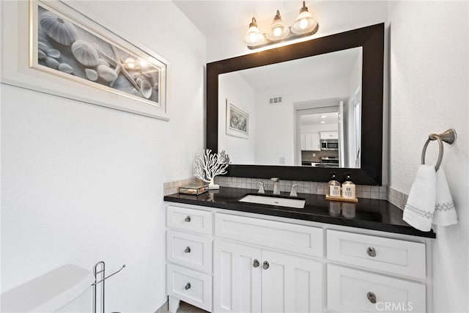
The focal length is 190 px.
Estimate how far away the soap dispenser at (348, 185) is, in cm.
131.8
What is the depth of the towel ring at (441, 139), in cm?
66.5
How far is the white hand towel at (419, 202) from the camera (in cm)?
66.5
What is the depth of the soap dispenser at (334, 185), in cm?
137.1
